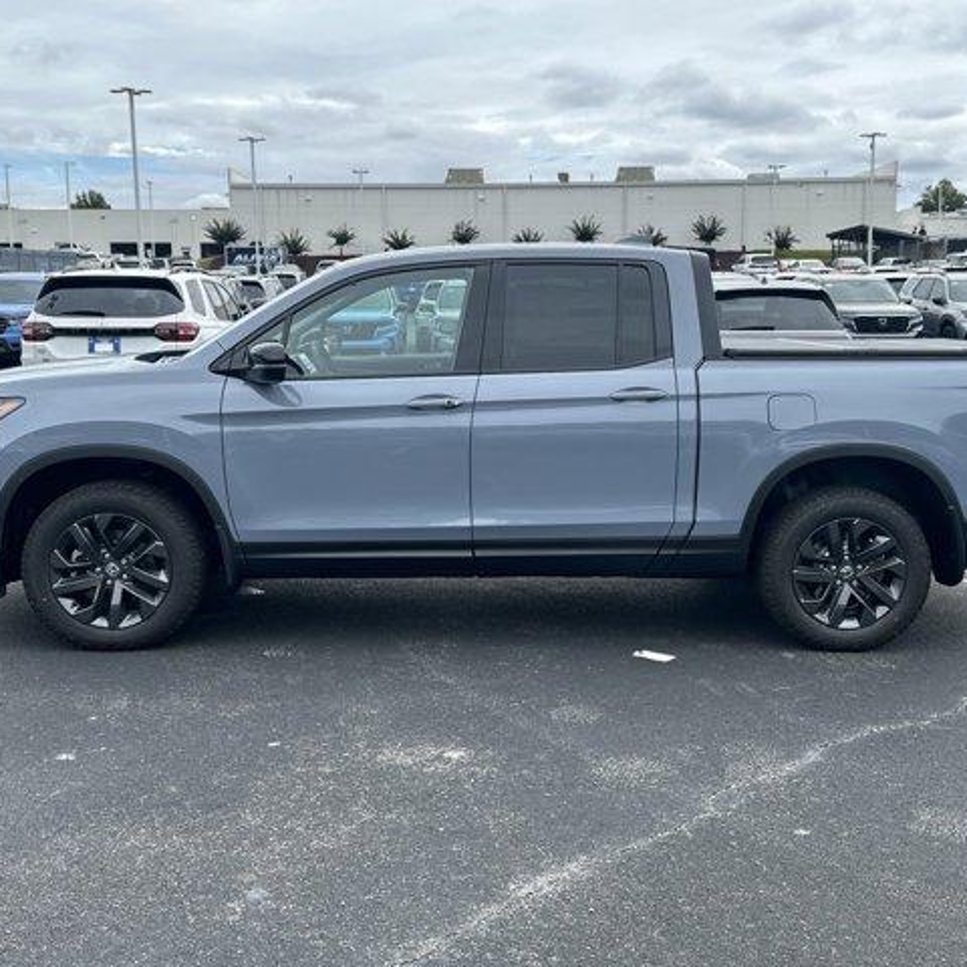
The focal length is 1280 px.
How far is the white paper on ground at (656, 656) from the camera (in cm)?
600.4
